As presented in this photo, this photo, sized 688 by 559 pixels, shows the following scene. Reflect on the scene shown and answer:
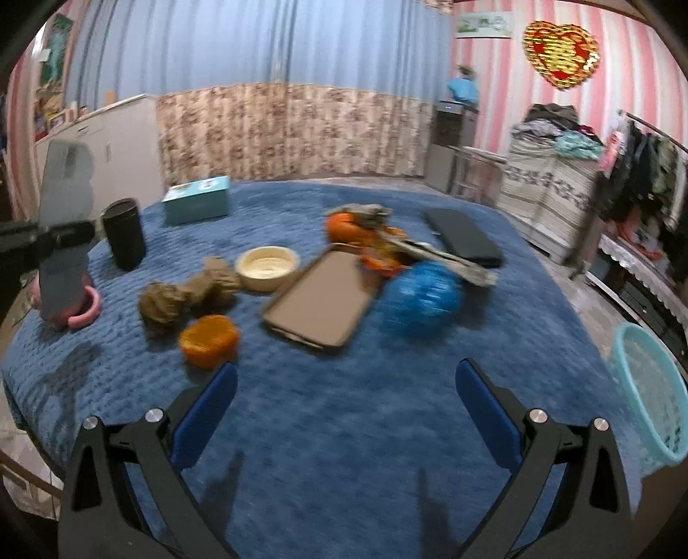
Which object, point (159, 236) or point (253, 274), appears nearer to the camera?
point (253, 274)

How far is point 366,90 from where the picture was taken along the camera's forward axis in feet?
6.928

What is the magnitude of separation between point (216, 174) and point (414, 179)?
215.7 cm

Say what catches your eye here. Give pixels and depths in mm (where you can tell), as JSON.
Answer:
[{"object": "teal box", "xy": [198, 200], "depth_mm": 346}, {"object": "black case", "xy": [465, 237], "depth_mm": 345}, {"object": "turquoise basket", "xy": [649, 391]}, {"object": "crumpled blue wrapper", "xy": [424, 299], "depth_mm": 190}, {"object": "cream bowl", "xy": [268, 267], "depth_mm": 262}, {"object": "black cylinder", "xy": [125, 234], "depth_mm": 231}]

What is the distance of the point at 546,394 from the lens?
15.6 cm

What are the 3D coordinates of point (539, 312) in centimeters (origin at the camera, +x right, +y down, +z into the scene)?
(21.9, 3.4, 24.0)

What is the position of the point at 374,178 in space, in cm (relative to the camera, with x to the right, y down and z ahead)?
(31.5, -111.7, 269.0)

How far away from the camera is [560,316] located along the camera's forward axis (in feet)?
0.778

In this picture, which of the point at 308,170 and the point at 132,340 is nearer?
the point at 132,340

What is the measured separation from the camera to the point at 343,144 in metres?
2.417

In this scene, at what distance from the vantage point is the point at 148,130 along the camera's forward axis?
1.228 meters

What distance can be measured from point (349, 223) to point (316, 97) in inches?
93.15

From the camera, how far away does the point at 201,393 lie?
3.07 inches

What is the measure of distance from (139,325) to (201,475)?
156mm

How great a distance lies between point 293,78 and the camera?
1799mm

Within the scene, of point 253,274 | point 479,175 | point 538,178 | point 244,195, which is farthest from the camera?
point 479,175

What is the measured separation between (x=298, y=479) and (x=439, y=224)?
0.363 m

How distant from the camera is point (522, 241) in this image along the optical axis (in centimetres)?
38.6
